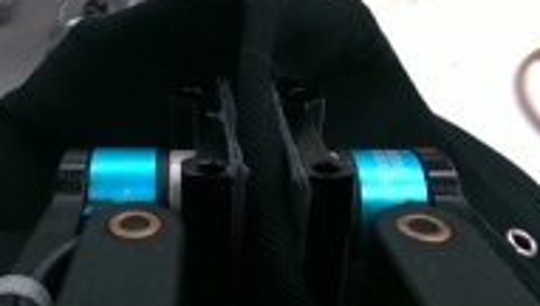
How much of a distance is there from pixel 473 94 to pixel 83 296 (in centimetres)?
48.4

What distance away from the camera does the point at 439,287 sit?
65 mm

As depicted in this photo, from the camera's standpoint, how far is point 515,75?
1.736 feet

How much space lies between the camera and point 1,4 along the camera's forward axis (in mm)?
1420

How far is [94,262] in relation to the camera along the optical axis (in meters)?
0.064

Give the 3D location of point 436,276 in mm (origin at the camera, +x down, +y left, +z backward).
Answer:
(12, -17, -67)

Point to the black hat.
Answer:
(261, 43)

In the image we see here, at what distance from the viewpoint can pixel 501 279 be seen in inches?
2.64

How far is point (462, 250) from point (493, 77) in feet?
1.587

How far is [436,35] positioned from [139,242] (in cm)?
52.3

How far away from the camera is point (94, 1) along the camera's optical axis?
1.436 meters

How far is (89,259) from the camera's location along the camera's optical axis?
0.064m

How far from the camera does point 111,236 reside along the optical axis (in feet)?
0.223

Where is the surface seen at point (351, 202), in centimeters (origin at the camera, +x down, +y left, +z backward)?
(0.6, -1.0, -8.4)

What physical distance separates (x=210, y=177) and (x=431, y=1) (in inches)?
21.59
